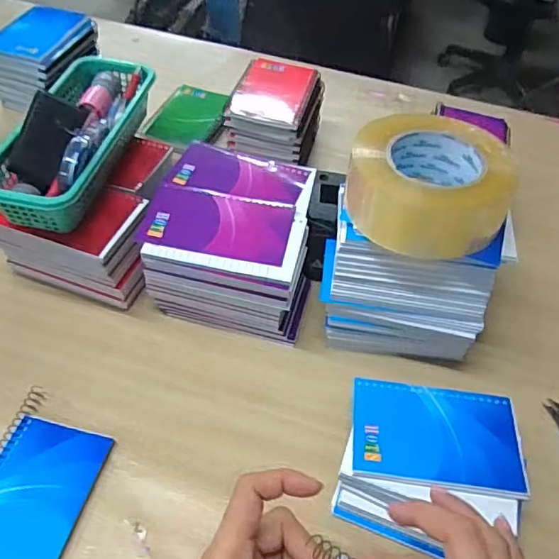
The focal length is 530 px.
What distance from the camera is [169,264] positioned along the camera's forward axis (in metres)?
0.464

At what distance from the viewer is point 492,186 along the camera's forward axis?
40.4 cm

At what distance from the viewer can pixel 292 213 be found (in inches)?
19.53

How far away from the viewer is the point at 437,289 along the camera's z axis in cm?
45.2

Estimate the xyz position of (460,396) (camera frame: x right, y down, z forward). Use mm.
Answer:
(151, 98, 447)

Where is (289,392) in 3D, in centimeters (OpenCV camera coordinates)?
(0.9, 10.2, 48.0)

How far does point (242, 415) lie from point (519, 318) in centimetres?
31.1

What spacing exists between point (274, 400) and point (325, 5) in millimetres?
2304

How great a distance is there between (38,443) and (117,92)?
361 mm

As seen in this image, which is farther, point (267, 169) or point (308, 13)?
point (308, 13)

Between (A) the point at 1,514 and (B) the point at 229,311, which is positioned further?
(B) the point at 229,311

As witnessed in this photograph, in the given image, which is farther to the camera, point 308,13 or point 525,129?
point 308,13

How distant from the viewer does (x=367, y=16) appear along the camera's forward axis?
2371 mm

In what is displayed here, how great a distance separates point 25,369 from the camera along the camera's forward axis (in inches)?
19.32

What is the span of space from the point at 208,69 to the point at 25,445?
2.263 feet

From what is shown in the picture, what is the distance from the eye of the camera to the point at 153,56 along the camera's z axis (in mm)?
915

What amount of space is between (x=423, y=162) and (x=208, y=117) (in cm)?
38.0

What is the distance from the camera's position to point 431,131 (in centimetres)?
44.5

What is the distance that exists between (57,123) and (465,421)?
45.2 cm

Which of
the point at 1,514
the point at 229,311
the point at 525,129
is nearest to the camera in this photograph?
the point at 1,514

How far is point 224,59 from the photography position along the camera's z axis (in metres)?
0.937

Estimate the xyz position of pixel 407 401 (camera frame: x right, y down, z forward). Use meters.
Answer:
(0.105, 0.101, 0.439)

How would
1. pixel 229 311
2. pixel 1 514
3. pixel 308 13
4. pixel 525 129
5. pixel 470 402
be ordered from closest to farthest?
pixel 1 514 < pixel 470 402 < pixel 229 311 < pixel 525 129 < pixel 308 13
